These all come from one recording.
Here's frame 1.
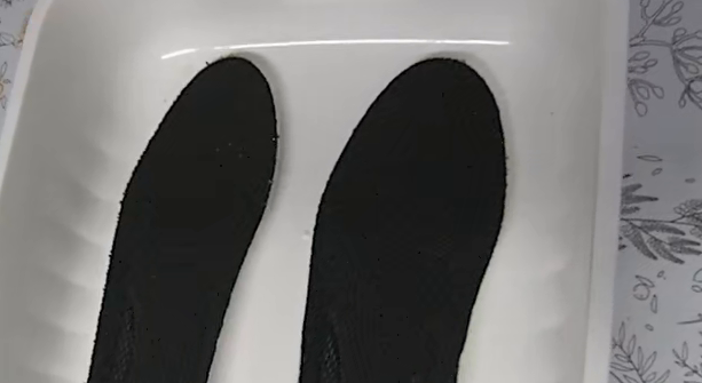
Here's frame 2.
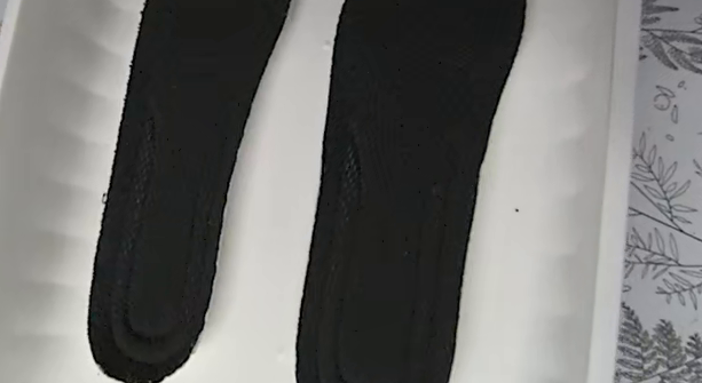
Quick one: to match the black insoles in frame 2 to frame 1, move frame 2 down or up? down
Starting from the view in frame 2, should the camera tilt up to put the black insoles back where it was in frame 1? yes
